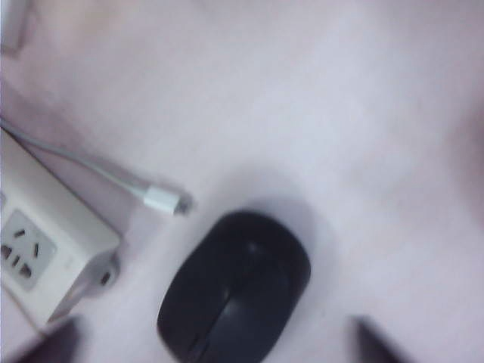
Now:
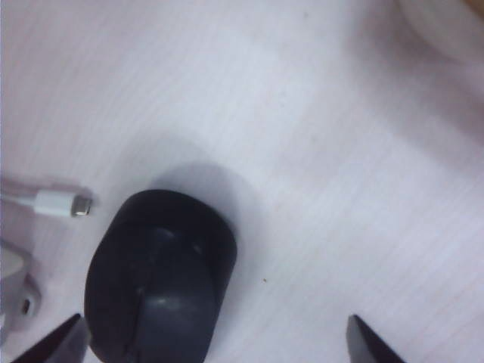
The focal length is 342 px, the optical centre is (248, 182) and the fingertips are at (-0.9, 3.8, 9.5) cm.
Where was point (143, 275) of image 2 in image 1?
[231, 278]
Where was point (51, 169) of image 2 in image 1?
[164, 170]
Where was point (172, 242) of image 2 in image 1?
[261, 257]
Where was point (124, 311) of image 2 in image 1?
[206, 306]
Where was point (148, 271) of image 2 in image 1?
[237, 277]
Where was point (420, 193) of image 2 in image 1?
out of view
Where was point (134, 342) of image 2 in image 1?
[207, 336]
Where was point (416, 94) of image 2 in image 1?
out of view
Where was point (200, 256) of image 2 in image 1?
[282, 275]
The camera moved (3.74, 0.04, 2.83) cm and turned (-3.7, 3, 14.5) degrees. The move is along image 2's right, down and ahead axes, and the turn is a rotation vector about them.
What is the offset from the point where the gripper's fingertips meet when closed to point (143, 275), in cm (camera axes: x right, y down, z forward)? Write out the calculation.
In image 1: (231, 278)
Lens distortion: small
Corrected for the turn = (231, 278) rotated by (3.7, -3, -14.5) degrees = (235, 258)
Shift in x = 235 - 143 = 92 px
Pixels from centre = 235 - 248 = -13 px
Depth = (focal length * move right - pixels from centre * move ahead) / shift = (342 * 3.74 - (-13) * 2.83) / 92 = (1279.08 - (-36.79)) / 92 = 1315.87 / 92 = 14.3 cm
Right of the camera = (x - centre x) * depth / focal length = (143 - 248) * 14.3 / 342 = -4.4 cm
Down from the camera = (y - centre y) * depth / focal length = (275 - 182) * 14.3 / 342 = 3.9 cm
From the fingertips = (right, down, depth) - fingertips = (-4.4, 3.9, 14.3) - (-0.9, 3.8, 9.5) = (-3.5, 0.1, 4.8) cm
Between the fingers? no
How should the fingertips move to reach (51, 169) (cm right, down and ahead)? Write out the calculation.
In image 1: (164, 170)
Lens distortion: small
Corrected for the turn = (164, 170) rotated by (3.7, -3, -14.5) degrees = (142, 172)
Shift in x = 142 - 51 = 91 px
Pixels from centre = 142 - 248 = -106 px
Depth = (focal length * move right - pixels from centre * move ahead) / shift = (342 * 3.74 - (-106) * 2.83) / 91 = (1279.08 - (-299.98)) / 91 = 1579.06 / 91 = 17.4 cm
Right of the camera = (x - centre x) * depth / focal length = (51 - 248) * 17.4 / 342 = -10.0 cm
Down from the camera = (y - centre y) * depth / focal length = (169 - 182) * 17.4 / 342 = -0.7 cm
From the fingertips = (right, down, depth) - fingertips = (-10.0, -0.7, 17.4) - (-0.9, 3.8, 9.5) = (-9.1, -4.5, 7.9) cm
Between the fingers? no
